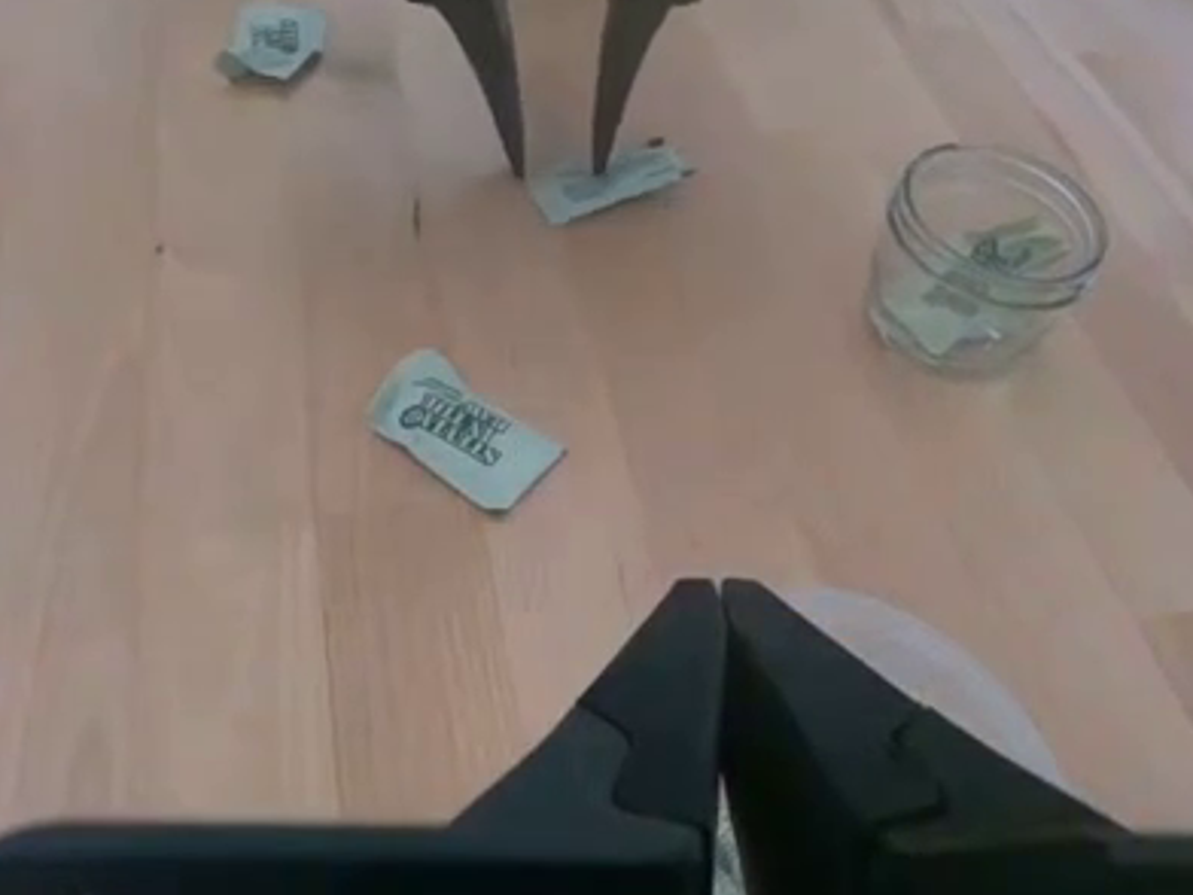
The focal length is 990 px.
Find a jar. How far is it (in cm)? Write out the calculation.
Pixel: (993, 238)
Edges: (928, 366), (1031, 159)
Size in pixels = sqrt((1031 - 928)^2 + (366 - 159)^2) = 231 px
Actual size: about 8.1 cm
Distance from the camera = focal length * actual size / size in pixels = 990 * 8.1 / 231 = 34.7 cm
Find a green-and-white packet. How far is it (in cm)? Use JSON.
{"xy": [573, 193], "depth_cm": 37.5}
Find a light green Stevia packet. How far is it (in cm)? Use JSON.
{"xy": [485, 452], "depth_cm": 29.8}
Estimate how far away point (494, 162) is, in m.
0.382
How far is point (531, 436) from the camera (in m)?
0.305
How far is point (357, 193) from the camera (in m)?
0.361
